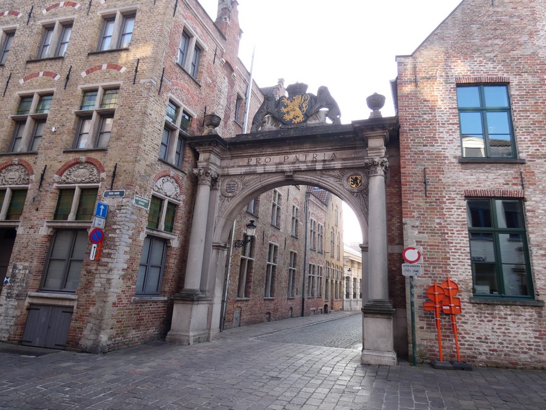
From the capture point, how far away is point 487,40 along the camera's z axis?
8847 mm

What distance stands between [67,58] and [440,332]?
12.4m

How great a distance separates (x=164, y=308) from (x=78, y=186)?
12.9 feet

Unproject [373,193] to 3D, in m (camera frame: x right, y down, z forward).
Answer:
(2.52, -0.29, 8.46)

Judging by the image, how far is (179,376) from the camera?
577 centimetres

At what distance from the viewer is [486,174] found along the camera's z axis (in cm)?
804

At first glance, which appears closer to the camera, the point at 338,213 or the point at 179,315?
the point at 179,315

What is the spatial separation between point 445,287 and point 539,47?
21.9 ft

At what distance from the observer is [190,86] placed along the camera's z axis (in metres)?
10.8

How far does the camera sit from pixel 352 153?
9.37 meters

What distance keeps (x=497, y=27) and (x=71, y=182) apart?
1195 cm

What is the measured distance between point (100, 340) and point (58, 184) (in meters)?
4.29

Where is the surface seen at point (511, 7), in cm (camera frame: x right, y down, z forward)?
(641, -532, 900)

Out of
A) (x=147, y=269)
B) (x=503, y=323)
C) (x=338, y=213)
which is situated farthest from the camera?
(x=338, y=213)

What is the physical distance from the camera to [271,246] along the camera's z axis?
1675cm

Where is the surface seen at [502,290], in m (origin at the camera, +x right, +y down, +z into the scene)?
(5.10, 1.90, 7.45)

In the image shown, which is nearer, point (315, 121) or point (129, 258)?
point (129, 258)

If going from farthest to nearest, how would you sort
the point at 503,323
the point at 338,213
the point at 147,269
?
the point at 338,213, the point at 147,269, the point at 503,323

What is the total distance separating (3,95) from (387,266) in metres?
12.4

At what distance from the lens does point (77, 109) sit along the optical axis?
9598 mm

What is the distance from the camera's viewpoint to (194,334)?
9.08 m

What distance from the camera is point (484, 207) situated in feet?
26.2

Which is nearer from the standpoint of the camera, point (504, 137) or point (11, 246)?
point (504, 137)
